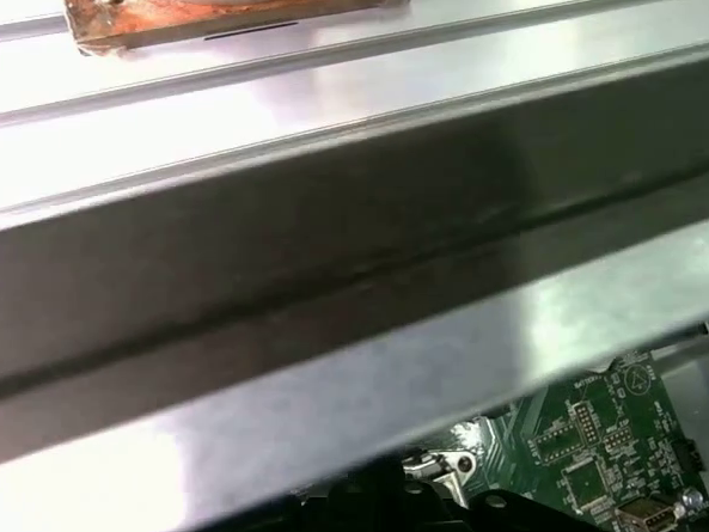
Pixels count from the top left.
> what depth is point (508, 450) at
182 millimeters
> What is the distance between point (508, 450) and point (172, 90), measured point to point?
202 millimeters
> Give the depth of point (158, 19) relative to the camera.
199 millimeters
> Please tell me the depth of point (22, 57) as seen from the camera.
192 millimeters
